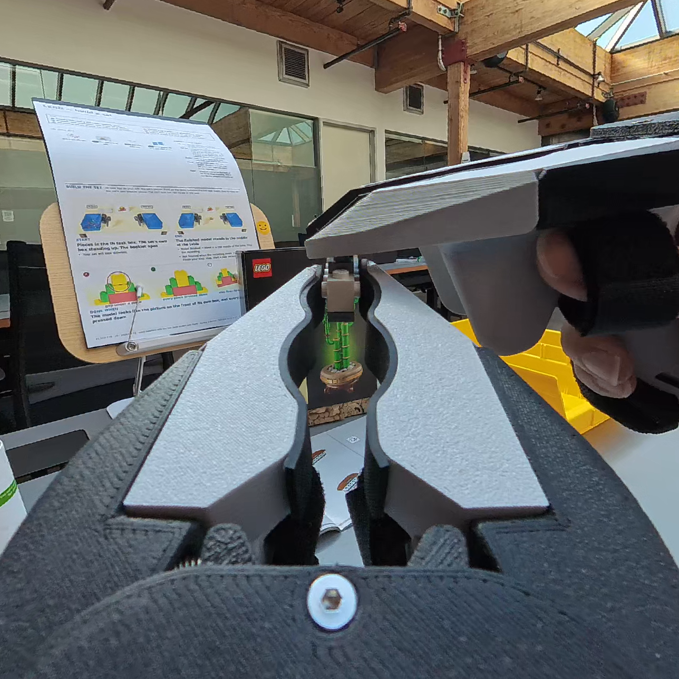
I'd like the distance from the camera to point (274, 485).
Approximately 0.072 metres.
Say the depth of point (197, 94).
Approximately 4.064 metres.
Work out how far point (204, 472) is from the camera's viewpoint.
Approximately 0.071 metres.
In this image, is point (67, 548) over 0.042 metres away from the camera?
Yes.
How far is point (164, 409) from me, looking through this camera?
Approximately 0.083 metres.
Say how far point (274, 485) is from point (197, 94).
Approximately 4.902 metres.
